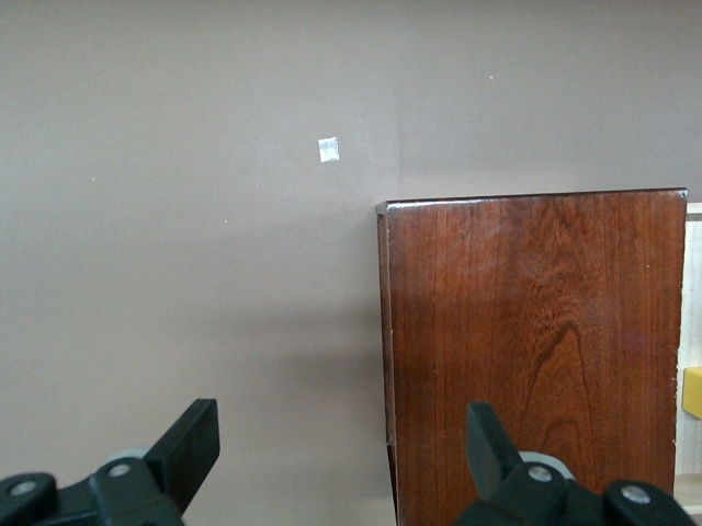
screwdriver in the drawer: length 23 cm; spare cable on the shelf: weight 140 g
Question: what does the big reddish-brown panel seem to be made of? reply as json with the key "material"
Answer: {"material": "wood"}

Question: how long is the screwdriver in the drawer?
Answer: 23 cm

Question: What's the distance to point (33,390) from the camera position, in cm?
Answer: about 59.9 cm

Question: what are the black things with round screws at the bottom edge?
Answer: they look like the fingers of the robot's gripper.

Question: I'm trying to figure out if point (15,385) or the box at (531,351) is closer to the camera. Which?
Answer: the box at (531,351)

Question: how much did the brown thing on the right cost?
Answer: can't tell from the photo

